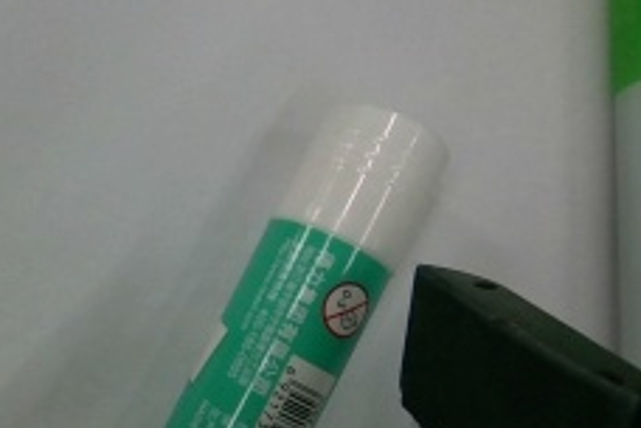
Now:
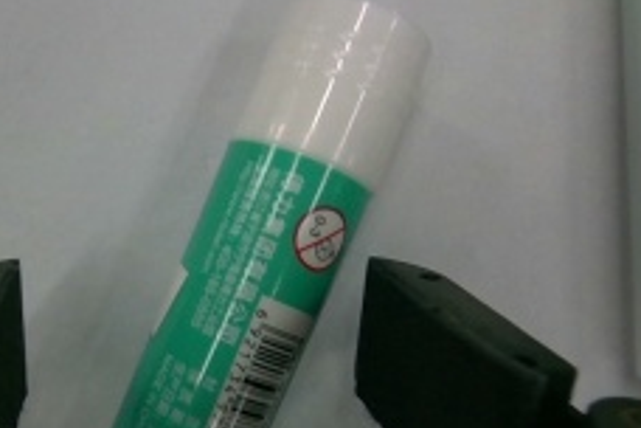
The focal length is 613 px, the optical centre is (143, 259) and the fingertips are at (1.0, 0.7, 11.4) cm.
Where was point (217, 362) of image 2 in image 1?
[248, 410]
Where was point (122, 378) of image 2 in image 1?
[159, 417]
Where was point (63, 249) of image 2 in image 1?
[111, 298]
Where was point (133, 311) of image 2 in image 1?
[173, 358]
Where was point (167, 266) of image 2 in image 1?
[207, 321]
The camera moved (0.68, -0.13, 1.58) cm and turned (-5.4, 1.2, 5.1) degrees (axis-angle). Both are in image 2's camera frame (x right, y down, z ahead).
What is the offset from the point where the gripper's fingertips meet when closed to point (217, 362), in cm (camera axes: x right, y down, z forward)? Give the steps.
Match in image 1: (248, 410)
Lens distortion: small
Without the rotation = (248, 410) rotated by (5.4, -1.2, -5.1) degrees = (243, 341)
Shift in x = 243 - 217 = 26 px
Pixels from centre = 243 - 143 = 100 px
Depth = (focal length * move right - pixels from centre * move ahead) / shift = (613 * 0.68 - 100 * 1.58) / 26 = (416.84 - 158) / 26 = 258.84 / 26 = 10.0 cm
Right of the camera = (x - centre x) * depth / focal length = (217 - 143) * 10.0 / 613 = 1.2 cm
Down from the camera = (y - centre y) * depth / focal length = (362 - 259) * 10.0 / 613 = 1.7 cm
Offset = (right, down, depth) - fingertips = (1.2, 1.7, 10.0) - (1.0, 0.7, 11.4) = (0.2, 1.0, -1.4) cm
Between the fingers? yes
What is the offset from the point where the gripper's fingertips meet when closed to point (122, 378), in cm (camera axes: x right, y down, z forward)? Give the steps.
Match in image 1: (159, 417)
Lens distortion: small
Without the rotation = (159, 417) rotated by (5.4, -1.2, -5.1) degrees = (157, 355)
Shift in x = 157 - 122 = 35 px
Pixels from centre = 157 - 143 = 14 px
Depth = (focal length * move right - pixels from centre * move ahead) / shift = (613 * 0.68 - 14 * 1.58) / 35 = (416.84 - 22.12) / 35 = 394.72 / 35 = 11.3 cm
Right of the camera = (x - centre x) * depth / focal length = (122 - 143) * 11.3 / 613 = -0.4 cm
Down from the camera = (y - centre y) * depth / focal length = (378 - 259) * 11.3 / 613 = 2.2 cm
Offset = (right, down, depth) - fingertips = (-0.4, 2.2, 11.3) - (1.0, 0.7, 11.4) = (-1.4, 1.5, -0.1) cm
Between the fingers? maybe
